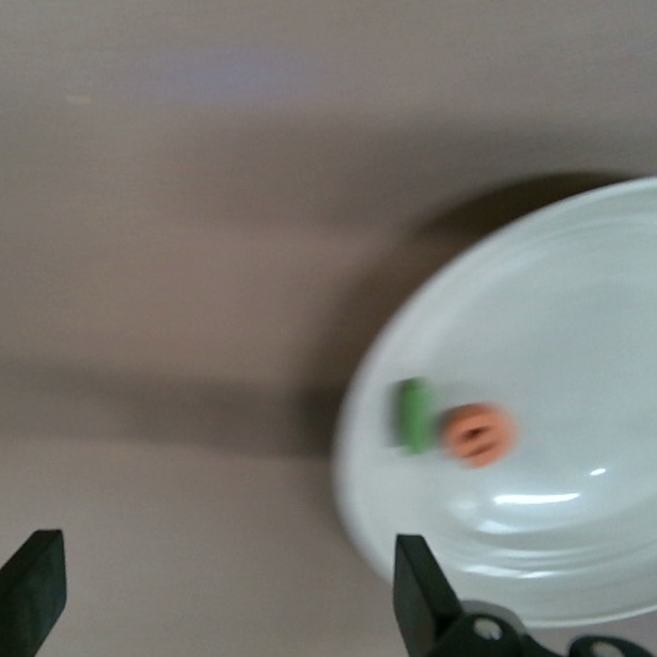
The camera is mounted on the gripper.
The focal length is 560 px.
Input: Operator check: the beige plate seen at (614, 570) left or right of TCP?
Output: Right.
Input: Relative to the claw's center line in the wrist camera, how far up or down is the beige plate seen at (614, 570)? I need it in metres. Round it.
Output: 0.05 metres down.
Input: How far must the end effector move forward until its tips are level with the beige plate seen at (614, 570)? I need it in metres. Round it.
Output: 0.08 metres.
